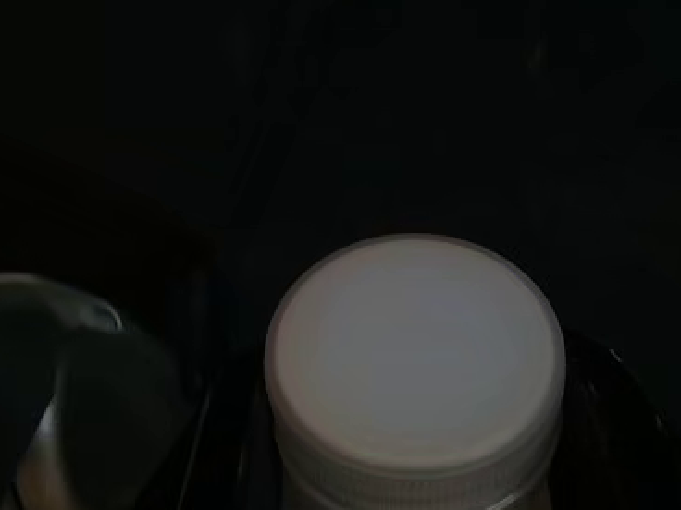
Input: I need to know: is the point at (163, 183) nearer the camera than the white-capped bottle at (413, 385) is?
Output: nope
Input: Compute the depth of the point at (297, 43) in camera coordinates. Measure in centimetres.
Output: 57.6 cm
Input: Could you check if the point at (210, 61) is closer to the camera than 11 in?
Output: nope
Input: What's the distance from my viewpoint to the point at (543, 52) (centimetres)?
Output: 58.6 cm
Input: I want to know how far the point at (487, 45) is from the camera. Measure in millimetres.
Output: 583 mm
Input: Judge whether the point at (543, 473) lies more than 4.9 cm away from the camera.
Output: yep
